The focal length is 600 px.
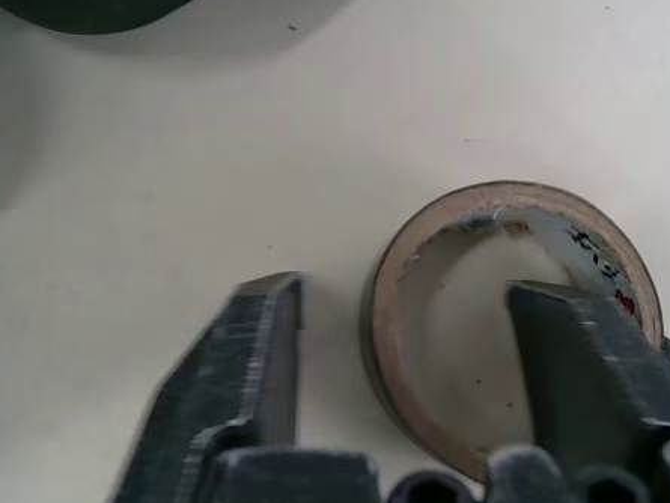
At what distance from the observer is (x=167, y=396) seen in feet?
0.23

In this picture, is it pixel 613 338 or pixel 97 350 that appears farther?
pixel 97 350

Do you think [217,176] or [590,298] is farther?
[217,176]

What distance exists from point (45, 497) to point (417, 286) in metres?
0.07

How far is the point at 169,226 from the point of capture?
113mm

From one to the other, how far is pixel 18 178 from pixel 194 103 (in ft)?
0.12

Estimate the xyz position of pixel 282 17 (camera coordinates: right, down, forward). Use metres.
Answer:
(-0.010, -0.047, 0.123)

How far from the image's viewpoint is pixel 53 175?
0.371 feet

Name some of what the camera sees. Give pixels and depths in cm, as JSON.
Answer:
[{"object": "tape roll", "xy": [494, 320], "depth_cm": 11.3}]

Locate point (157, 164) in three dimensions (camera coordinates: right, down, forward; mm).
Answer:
(-33, -16, 115)

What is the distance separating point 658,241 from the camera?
0.12 m

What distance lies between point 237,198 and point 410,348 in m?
0.04

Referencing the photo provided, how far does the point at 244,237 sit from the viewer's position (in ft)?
0.37

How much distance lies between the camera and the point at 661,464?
0.06 meters

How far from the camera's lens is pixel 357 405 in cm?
10.6

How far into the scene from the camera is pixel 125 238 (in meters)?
0.11

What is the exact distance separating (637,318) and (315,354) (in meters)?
0.06

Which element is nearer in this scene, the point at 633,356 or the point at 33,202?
the point at 633,356
